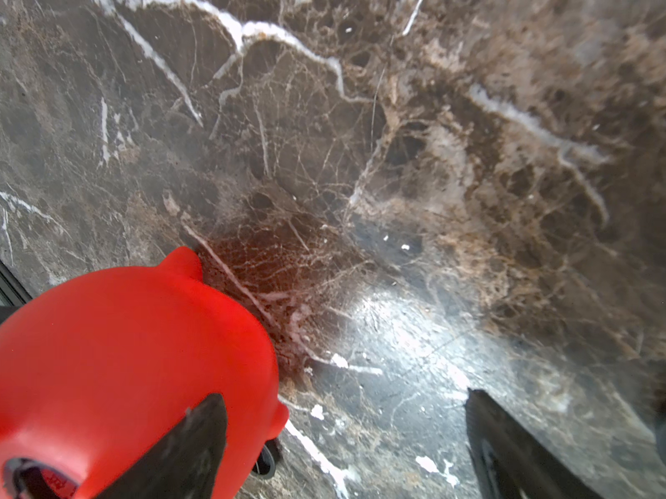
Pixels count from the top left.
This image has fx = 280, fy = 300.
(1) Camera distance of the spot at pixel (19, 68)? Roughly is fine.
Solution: 23 cm from the camera.
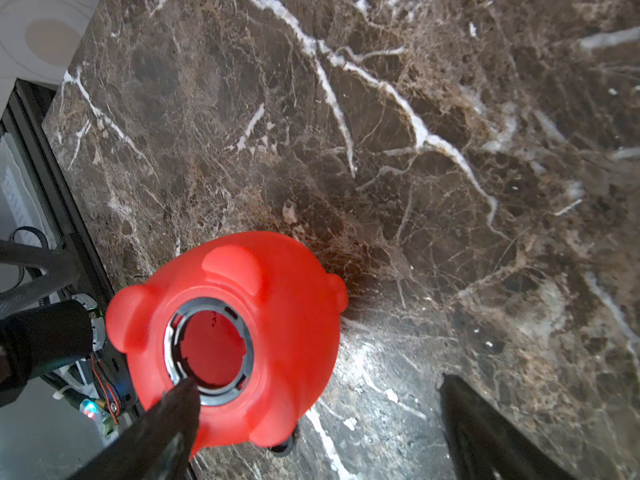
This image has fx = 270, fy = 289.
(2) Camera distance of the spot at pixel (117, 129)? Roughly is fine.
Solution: 28 cm from the camera.
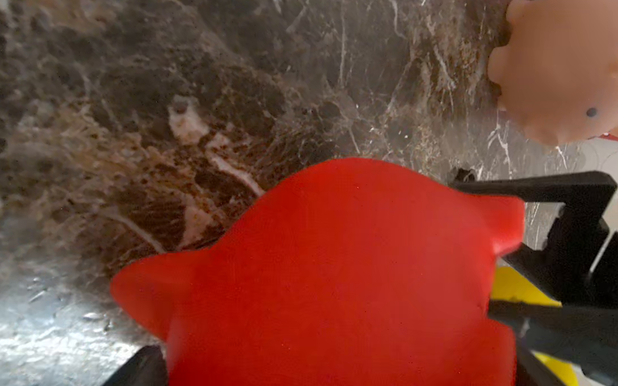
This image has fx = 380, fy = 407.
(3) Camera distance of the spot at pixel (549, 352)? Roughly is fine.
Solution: 11 cm from the camera.
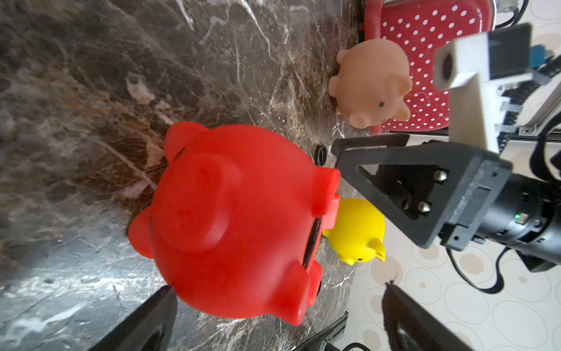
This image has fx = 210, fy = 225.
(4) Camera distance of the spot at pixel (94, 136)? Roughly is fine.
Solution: 11 cm from the camera.
